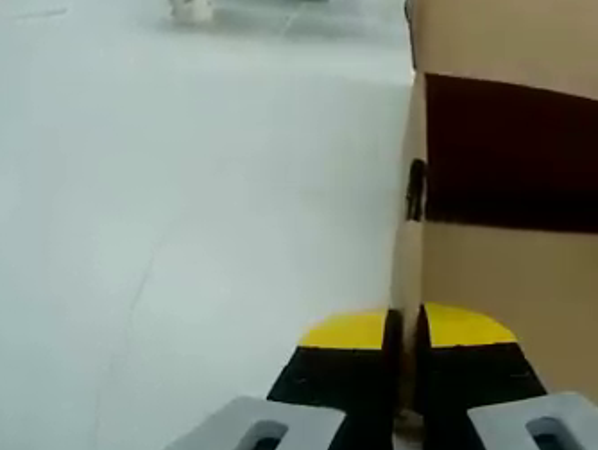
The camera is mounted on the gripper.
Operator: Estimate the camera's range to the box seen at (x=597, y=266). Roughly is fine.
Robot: 0.18 metres
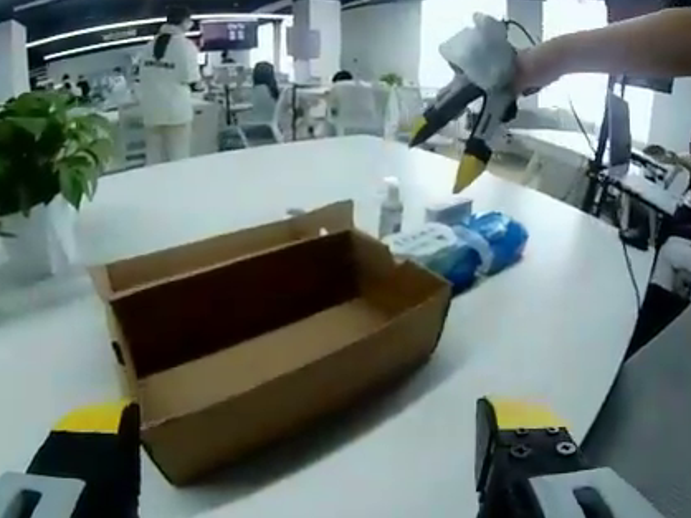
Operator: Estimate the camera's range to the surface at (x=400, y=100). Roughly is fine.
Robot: 3.40 metres
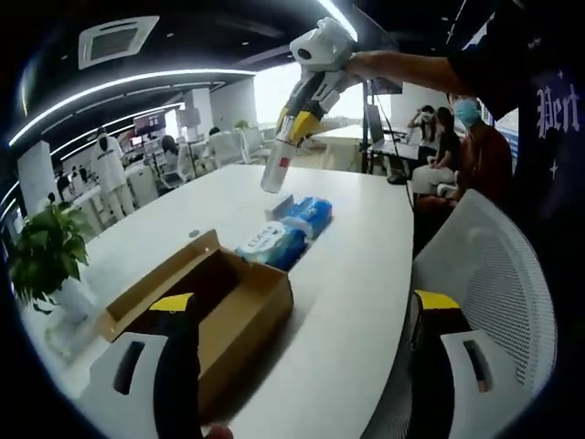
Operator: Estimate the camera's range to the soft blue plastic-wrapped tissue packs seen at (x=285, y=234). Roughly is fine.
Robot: 0.40 metres
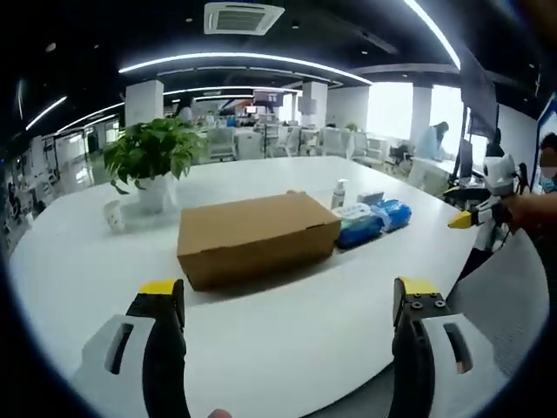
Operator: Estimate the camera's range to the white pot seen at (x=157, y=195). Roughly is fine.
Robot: 0.48 metres
